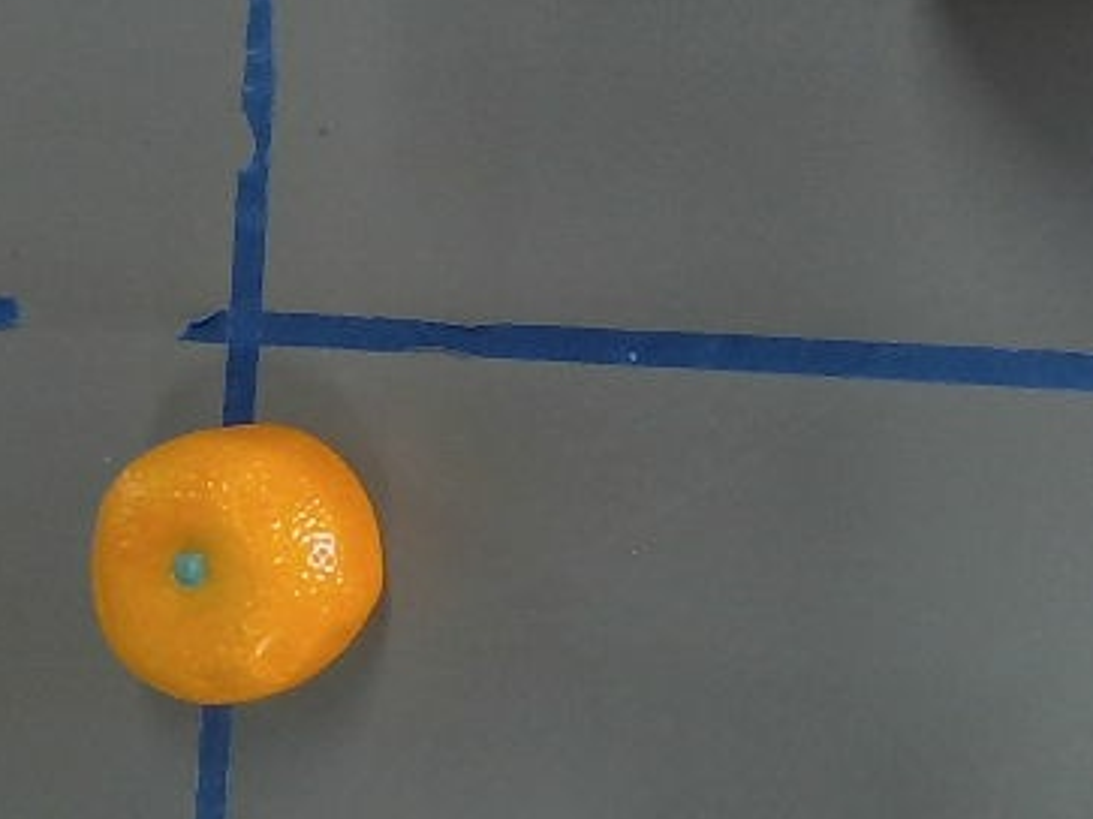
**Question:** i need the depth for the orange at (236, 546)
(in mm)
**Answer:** approx. 344 millimeters

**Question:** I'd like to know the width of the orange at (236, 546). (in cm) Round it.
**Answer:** approx. 7 centimeters

